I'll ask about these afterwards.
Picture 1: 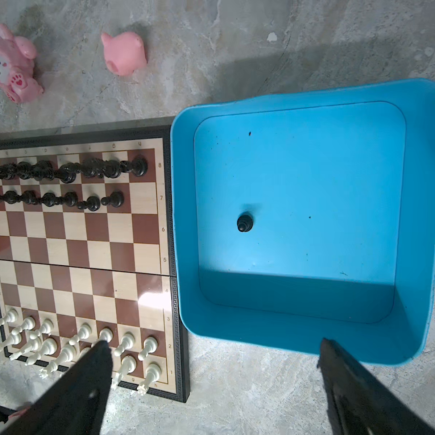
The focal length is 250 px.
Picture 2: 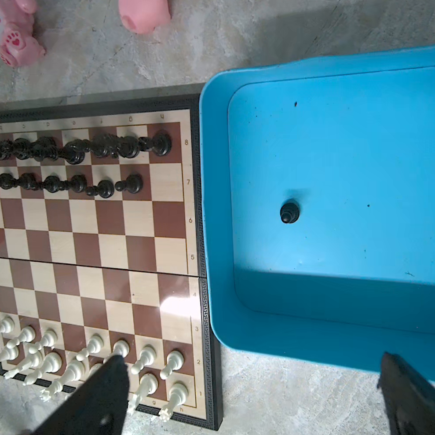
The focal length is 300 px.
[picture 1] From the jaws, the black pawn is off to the left as seen in the photo.
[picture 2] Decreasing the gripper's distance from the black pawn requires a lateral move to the left.
